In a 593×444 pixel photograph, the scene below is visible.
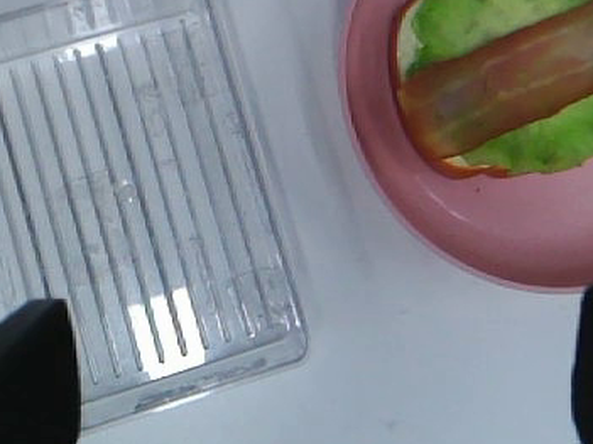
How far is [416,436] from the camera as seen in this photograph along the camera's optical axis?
1.394ft

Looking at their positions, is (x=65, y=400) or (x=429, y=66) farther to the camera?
(x=429, y=66)

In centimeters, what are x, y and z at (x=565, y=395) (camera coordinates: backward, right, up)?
(-42.8, 13.5, -8.6)

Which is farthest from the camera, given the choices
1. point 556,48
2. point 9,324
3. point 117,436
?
point 117,436

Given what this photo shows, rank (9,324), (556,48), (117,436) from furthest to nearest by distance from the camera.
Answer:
(117,436)
(556,48)
(9,324)

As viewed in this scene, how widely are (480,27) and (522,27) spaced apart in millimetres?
21

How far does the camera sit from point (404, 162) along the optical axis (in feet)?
1.377

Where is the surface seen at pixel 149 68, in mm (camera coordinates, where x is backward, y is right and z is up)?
(-422, -75, 78)

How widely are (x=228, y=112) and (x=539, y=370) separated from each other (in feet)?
0.668

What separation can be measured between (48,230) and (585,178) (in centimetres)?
27.2

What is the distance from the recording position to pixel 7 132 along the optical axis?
42.0 centimetres

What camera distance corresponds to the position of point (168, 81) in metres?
0.422

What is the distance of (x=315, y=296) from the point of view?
42.5 centimetres

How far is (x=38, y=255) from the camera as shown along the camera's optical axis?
1.377 ft

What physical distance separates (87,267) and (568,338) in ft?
0.800

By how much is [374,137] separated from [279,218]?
0.207 ft

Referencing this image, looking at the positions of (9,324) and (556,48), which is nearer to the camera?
(9,324)

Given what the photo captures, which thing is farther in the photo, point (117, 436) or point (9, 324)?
point (117, 436)

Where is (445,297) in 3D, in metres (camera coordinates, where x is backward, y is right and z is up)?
(-0.427, 0.075, -0.038)

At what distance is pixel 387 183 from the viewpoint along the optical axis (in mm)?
412

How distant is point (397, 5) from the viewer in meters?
0.418

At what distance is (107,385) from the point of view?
420 mm
